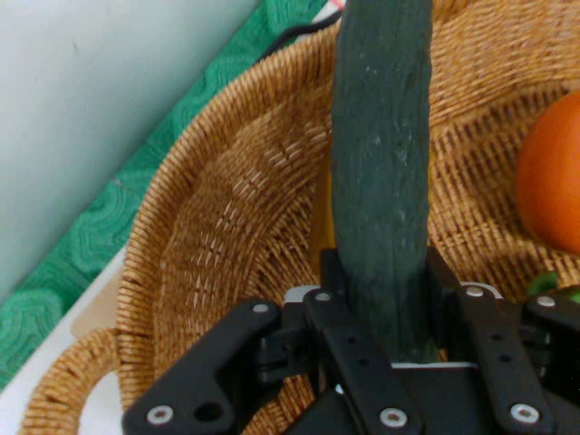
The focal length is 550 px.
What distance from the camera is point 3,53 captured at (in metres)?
0.385

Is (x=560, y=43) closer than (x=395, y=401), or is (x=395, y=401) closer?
(x=395, y=401)

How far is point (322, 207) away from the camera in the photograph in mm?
258

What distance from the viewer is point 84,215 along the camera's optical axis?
0.563 m

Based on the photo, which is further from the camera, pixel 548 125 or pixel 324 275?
pixel 548 125

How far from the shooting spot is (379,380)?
0.105 meters

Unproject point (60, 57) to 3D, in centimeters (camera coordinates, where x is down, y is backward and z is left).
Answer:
(-12.3, -42.8, 17.8)

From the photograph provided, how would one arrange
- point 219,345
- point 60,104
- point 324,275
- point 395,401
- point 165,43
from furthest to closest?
point 165,43 → point 60,104 → point 324,275 → point 219,345 → point 395,401

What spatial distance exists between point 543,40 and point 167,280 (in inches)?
9.16

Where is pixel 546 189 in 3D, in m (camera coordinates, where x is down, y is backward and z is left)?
(-0.012, -0.240, -0.111)

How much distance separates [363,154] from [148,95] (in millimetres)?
423

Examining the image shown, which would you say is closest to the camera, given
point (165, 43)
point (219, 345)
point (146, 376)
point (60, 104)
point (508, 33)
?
point (219, 345)

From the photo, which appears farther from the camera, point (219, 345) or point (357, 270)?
point (357, 270)

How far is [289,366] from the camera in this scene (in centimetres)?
14.4

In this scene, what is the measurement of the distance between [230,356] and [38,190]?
0.439 m

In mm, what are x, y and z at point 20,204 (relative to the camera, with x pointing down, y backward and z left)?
(-11, -493, 241)

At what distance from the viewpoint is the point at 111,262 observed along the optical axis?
1.046 ft

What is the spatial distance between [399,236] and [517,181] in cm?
11.8

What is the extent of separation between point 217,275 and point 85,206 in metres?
0.335

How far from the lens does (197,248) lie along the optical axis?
0.274 m

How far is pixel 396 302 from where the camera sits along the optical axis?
6.66 inches

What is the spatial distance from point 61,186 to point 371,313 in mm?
432

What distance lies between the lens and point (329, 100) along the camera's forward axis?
27.4cm
